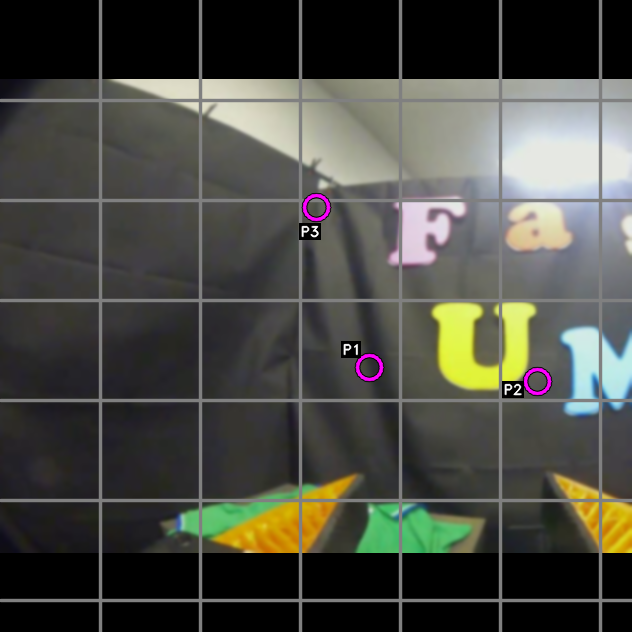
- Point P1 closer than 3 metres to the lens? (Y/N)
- Y.
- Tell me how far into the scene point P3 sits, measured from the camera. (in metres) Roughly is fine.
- Point P3 has a depth from the camera of 1.43 metres.
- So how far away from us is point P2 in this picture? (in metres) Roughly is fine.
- The estimated depth of point P2 from the camera is 0.86 metres.
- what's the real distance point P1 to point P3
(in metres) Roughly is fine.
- The straight-line distance between point P1 and point P3 is 0.79 metres.
